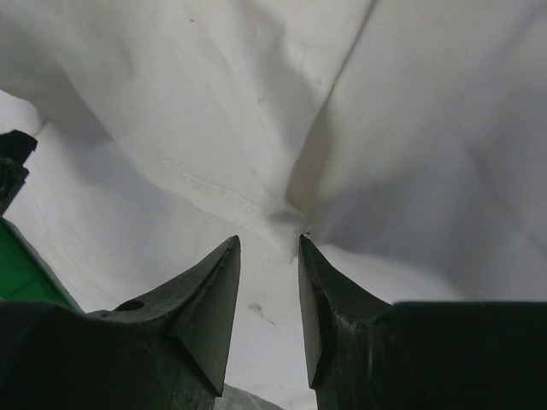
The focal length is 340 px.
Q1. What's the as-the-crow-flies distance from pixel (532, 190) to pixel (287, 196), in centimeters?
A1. 8.8 cm.

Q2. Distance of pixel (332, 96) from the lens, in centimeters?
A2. 11.4 cm.

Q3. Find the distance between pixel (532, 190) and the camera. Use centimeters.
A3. 9.5 cm.

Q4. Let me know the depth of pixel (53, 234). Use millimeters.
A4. 387 mm.

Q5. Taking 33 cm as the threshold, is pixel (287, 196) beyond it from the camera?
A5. No.

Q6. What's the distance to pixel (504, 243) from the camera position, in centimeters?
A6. 10.6 cm.

